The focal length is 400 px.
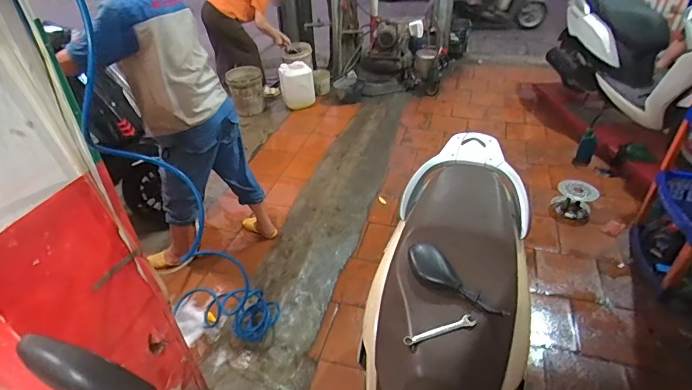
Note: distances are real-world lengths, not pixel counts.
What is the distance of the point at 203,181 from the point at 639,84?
2.447 m

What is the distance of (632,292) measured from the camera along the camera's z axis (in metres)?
1.886

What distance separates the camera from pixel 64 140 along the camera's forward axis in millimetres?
863

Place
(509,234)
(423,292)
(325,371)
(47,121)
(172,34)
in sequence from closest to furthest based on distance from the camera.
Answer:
(47,121), (423,292), (509,234), (172,34), (325,371)

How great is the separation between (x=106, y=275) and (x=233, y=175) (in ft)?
3.491

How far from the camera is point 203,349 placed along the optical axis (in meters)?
1.783

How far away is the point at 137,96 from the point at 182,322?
107.1cm

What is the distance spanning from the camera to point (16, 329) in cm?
83.0

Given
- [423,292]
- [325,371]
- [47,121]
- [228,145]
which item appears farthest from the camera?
[228,145]

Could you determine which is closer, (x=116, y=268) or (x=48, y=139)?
(x=48, y=139)

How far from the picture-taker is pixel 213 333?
1.893 meters

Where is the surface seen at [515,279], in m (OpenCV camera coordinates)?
(0.436, 0.218, 1.041)

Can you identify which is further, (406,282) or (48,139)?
(406,282)

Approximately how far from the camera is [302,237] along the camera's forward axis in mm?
2226

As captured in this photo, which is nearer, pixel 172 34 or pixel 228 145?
pixel 172 34

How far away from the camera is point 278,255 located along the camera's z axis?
7.162 feet

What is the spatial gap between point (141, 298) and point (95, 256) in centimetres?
21.9

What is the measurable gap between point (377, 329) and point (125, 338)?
688mm

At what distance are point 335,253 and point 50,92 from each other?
5.351 feet

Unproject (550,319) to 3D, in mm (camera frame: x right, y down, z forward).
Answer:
(918, 558, 1810)

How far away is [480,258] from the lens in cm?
105.2

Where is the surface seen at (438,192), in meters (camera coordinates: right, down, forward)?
(0.290, -0.006, 1.270)

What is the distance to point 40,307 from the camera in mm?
872
